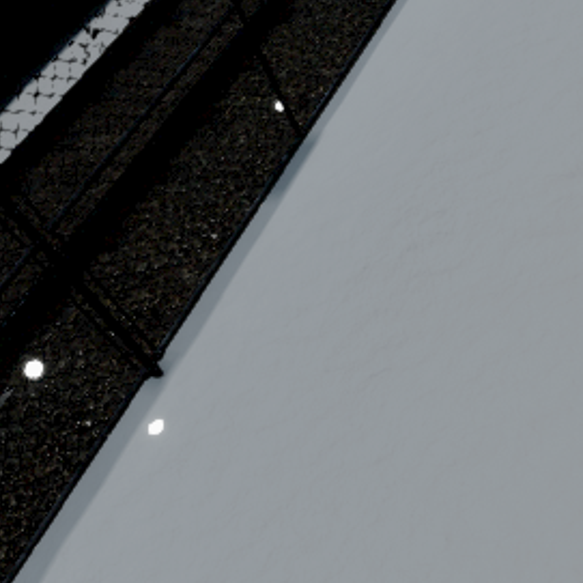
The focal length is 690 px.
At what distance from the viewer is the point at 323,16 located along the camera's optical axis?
20.9 feet

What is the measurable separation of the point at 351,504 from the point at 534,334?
4.12 feet

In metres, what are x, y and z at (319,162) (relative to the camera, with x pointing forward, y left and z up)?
(4.91, -0.18, 0.87)

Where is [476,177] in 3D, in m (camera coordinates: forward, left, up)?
(4.28, -1.10, 0.66)

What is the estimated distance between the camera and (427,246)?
13.5ft

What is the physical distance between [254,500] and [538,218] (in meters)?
2.23

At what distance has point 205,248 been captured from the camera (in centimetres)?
469

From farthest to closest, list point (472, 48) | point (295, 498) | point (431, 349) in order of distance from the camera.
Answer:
point (472, 48) > point (431, 349) > point (295, 498)

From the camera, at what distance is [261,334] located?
410 cm

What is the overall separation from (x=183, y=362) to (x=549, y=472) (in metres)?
2.09

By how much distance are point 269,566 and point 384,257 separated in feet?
6.29

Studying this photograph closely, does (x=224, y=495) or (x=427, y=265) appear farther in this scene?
(x=427, y=265)

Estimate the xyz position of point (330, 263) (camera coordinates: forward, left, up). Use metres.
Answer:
(4.23, -0.22, 0.15)

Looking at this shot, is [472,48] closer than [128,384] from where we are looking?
No

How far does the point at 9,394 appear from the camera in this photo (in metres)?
4.28

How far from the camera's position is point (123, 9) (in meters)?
9.63

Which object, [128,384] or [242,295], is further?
[242,295]

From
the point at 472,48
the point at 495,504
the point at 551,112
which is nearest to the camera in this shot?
the point at 495,504

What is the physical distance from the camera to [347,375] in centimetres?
384

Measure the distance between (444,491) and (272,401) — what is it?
110 cm

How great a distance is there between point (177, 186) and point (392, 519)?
3.14 metres

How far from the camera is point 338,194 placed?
15.0ft

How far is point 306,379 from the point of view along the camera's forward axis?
3866 mm
